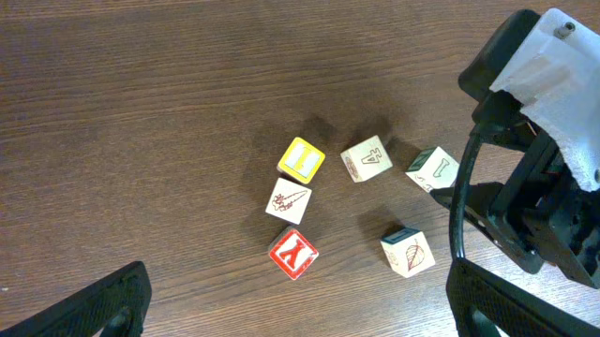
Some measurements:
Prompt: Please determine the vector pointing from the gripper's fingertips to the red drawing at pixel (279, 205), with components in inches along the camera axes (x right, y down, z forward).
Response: [-0.6, -0.2, 6.0]

